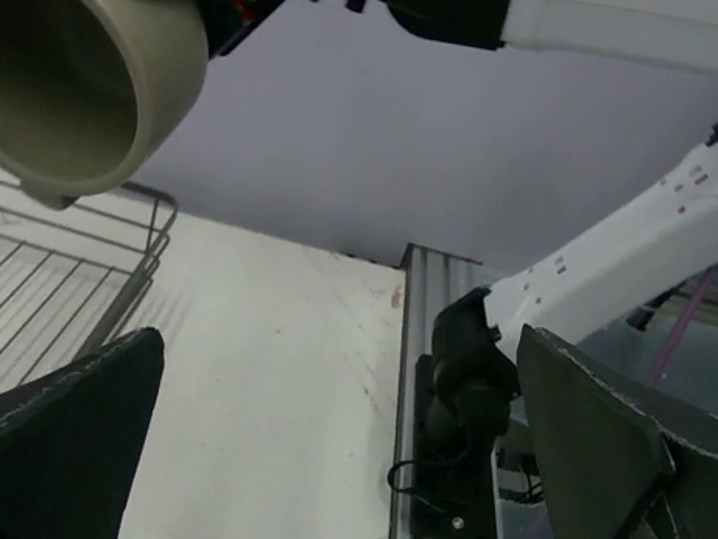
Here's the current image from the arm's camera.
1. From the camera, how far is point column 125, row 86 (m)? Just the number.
0.199
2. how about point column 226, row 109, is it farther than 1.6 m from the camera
no
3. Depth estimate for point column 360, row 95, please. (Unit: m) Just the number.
0.673
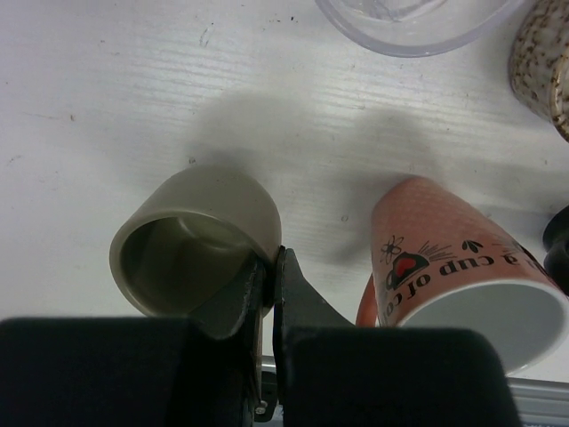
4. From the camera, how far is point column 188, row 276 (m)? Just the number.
0.167
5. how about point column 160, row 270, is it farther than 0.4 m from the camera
no
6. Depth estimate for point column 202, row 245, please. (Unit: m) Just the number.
0.178
